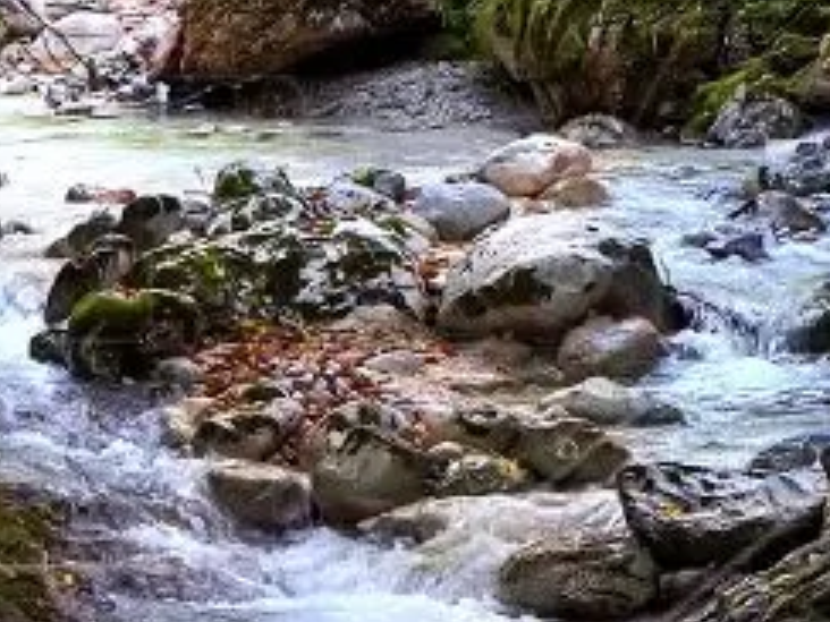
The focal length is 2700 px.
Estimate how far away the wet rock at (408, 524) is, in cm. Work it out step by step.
Edge pixels: (360, 533), (447, 520)
Physical size: about 32.3 cm
Size in the image = sqrt((447 - 360)^2 + (533 - 520)^2) = 88 px
Distance = focal length * physical size / size in the image = 2700 * 32.3 / 88 = 991.0 cm
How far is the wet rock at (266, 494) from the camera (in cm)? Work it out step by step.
Edge pixels: (208, 496), (312, 497)
Physical size: about 39.2 cm
Size in the image = sqrt((312 - 208)^2 + (497 - 496)^2) = 104 px
Distance = focal length * physical size / size in the image = 2700 * 39.2 / 104 = 1017.7 cm
